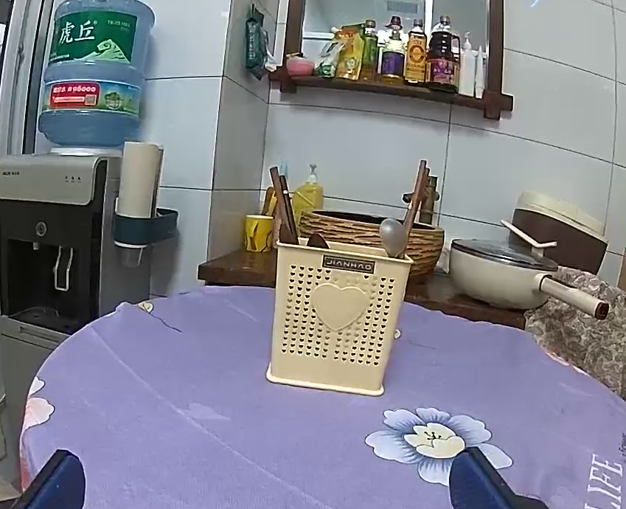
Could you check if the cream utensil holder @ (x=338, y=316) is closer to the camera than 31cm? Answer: No.
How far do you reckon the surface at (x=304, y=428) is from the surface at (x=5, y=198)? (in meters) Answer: 0.941m.
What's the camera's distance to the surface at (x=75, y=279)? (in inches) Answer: 36.8in.
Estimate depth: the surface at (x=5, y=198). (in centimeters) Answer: 90.5cm.
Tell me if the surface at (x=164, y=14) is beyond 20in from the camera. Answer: Yes.
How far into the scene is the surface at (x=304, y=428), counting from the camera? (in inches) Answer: 15.6in.
